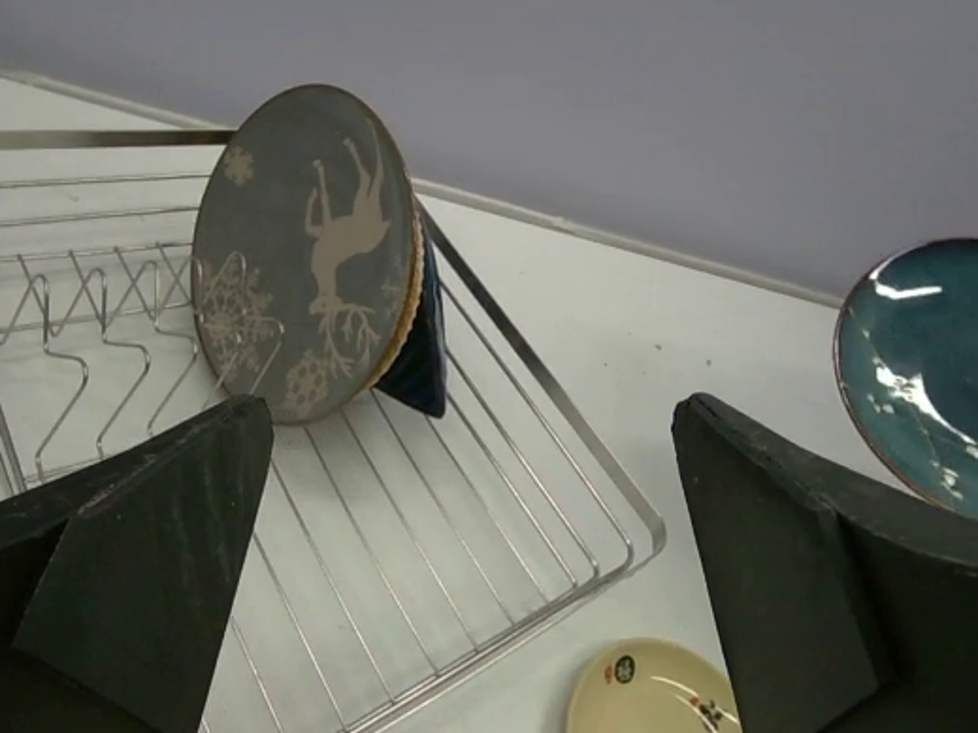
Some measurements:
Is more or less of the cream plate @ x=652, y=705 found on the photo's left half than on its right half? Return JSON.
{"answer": "less"}

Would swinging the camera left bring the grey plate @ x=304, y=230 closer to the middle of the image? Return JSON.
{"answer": "yes"}

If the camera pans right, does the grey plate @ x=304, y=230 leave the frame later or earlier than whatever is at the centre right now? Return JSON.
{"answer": "earlier"}

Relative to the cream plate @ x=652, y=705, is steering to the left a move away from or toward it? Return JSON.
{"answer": "away from"}

